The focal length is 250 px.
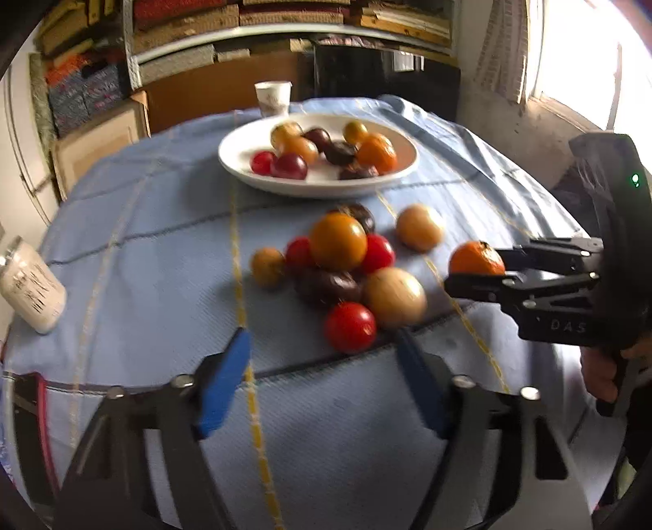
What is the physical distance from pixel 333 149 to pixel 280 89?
242mm

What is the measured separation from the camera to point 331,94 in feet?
3.505

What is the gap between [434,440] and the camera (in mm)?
110

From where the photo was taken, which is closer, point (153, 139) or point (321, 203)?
point (321, 203)

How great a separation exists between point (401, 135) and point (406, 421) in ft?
1.171

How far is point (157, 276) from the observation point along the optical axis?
18.7 cm

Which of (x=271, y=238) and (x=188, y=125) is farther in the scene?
(x=188, y=125)

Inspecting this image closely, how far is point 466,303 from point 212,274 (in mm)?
209

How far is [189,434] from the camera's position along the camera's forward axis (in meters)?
0.048

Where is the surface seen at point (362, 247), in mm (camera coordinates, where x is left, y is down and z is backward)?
(-25, -14, -158)

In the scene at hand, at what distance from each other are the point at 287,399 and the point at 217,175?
0.283 metres

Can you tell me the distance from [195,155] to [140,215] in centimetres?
16.1

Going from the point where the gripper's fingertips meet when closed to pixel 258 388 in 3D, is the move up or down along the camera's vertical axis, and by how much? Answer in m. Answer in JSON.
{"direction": "down", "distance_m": 0.038}

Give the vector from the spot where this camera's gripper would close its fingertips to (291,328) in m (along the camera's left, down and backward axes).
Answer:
(0.020, 0.006, -0.033)

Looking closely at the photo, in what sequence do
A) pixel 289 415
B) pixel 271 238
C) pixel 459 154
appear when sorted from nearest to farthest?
pixel 289 415
pixel 271 238
pixel 459 154

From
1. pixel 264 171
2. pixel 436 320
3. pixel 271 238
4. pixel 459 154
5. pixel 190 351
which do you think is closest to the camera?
pixel 190 351

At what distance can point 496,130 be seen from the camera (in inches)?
43.93

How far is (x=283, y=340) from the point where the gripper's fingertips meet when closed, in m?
0.039

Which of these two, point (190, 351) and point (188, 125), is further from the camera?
point (188, 125)

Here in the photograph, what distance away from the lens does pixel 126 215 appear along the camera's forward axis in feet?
0.803

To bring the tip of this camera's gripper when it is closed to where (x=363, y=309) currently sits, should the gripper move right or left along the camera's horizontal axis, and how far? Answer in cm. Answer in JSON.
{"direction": "right", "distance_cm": 2.4}

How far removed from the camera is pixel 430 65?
40.15 inches

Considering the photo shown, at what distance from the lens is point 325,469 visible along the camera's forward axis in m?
0.103

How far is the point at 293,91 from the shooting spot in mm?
1064

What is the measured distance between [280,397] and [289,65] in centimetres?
138.2

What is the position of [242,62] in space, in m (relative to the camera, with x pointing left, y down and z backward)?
(0.391, -1.010, -0.873)

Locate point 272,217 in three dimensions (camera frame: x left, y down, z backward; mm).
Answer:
(48, -49, -237)
